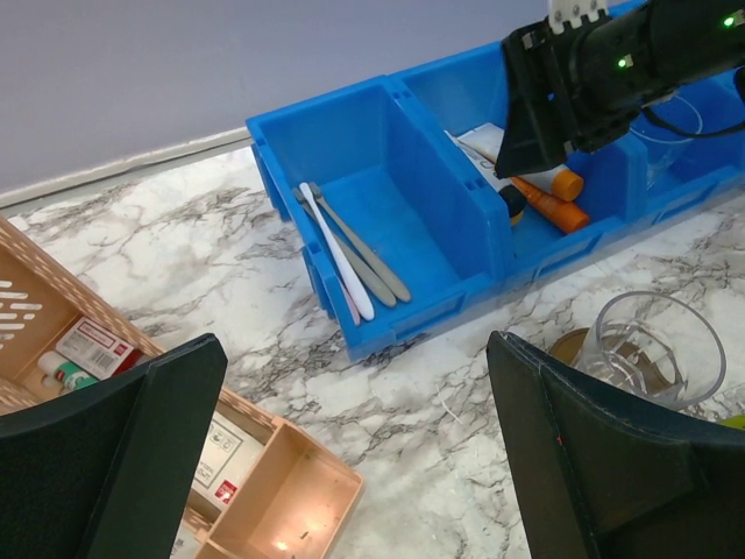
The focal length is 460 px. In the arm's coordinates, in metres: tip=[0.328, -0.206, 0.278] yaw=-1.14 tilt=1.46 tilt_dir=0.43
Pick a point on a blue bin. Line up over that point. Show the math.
Blue bin: at (368, 140)
Going straight down, the gripper lands at: (370, 487)
Gap right in the image ≈ 0.000 m
Gap up in the image ≈ 0.350 m
Image right, in the arm's axes = (cos(yaw), sin(yaw)) = (cos(-1.14), sin(-1.14)) = (0.418, -0.909)
Image up, in the arm's axes = (-sin(yaw), cos(yaw)) = (0.909, 0.418)
Move = gap right × image right + gap up × image up = 0.000 × (0.418, -0.909) + 0.350 × (0.909, 0.418) = (0.318, 0.146) m
Goal = tip + move = (0.328, -0.206) + (0.318, 0.146) = (0.646, -0.060) m
Length of the move = √(0.318² + 0.146²) = 0.350 m
Lined up before the move (within 0.02 m)? 0.350 ≥ 0.02, so no
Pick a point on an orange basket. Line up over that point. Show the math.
Orange basket: at (288, 511)
Going straight down, the gripper lands at: (370, 487)
Gap right in the image ≈ -0.065 m
Gap up in the image ≈ -0.017 m
Image right, in the arm's axes = (cos(yaw), sin(yaw)) = (cos(-1.14), sin(-1.14)) = (0.418, -0.909)
Image up, in the arm's axes = (-sin(yaw), cos(yaw)) = (0.909, 0.418)
Move = gap right × image right + gap up × image up = -0.065 × (0.418, -0.909) + (-0.017) × (0.909, 0.418) = (-0.043, 0.052) m
Goal = tip + move = (0.328, -0.206) + (-0.043, 0.052) = (0.285, -0.154) m
Length of the move = √((-0.043)² + 0.052²) = 0.067 m
Lined up before the move (within 0.02 m)? 0.067 ≥ 0.02, so no
